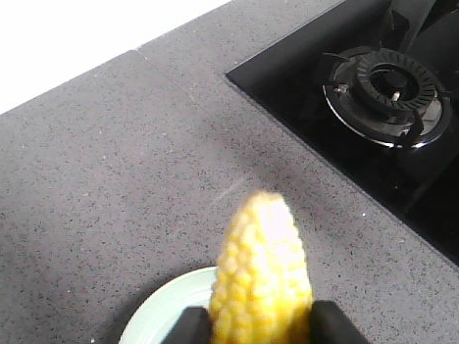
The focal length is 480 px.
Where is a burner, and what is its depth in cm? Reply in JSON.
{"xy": [380, 92], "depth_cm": 63.1}
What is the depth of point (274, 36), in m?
0.713
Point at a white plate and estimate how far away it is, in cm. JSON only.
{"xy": [155, 318], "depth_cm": 43.7}
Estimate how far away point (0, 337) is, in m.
0.429
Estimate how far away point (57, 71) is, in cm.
58.4
